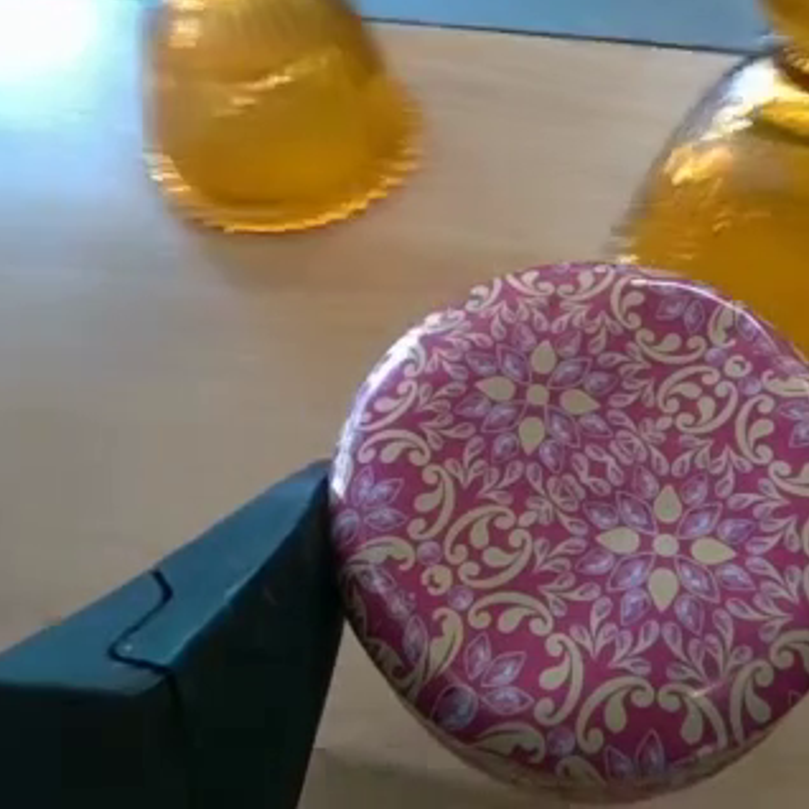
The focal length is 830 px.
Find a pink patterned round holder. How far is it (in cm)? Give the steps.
Position in the image: (601, 504)
Edge pixels: (407, 333), (784, 711)
Size in the image = √((784 - 407)² + (711 - 333)²) = 534 px
Real size ≈ 5.7 cm
Distance = focal length × real size / size in the image = 830 × 5.7 / 534 = 8.9 cm
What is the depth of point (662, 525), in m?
0.09
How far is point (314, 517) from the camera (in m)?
0.09
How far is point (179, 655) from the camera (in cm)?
6.0
